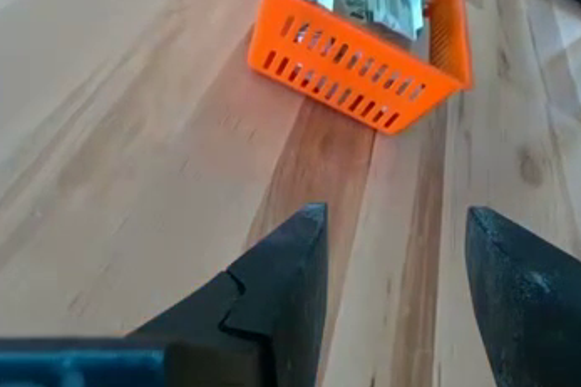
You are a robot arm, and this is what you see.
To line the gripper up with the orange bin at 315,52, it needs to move 3.0 cm to the left.
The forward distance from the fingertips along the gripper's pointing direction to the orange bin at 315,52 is 16.4 cm.
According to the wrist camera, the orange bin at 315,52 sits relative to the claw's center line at 0.6 cm up.
